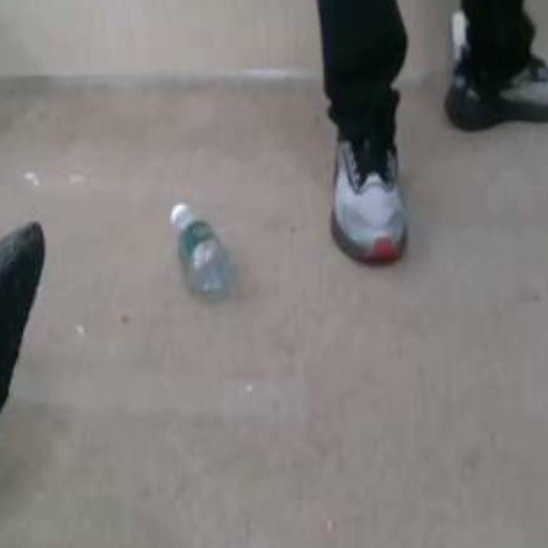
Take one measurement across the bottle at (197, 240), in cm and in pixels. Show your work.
True size ≈ 15.0 cm
Edges: (186, 206), (218, 300)
Size in pixels = √((218 − 186)² + (300 − 206)²) = 99 px
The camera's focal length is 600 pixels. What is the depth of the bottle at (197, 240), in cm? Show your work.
Distance = focal length × true size / size in pixels = 600 × 15.0 / 99 = 90.9 cm
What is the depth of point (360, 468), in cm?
62.7
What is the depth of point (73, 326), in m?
0.82
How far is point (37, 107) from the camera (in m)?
1.40
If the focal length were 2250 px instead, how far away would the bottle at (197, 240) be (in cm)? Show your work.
Distance = focal length × true size / size in pixels = 2250 × 15.0 / 99 = 340.9 cm
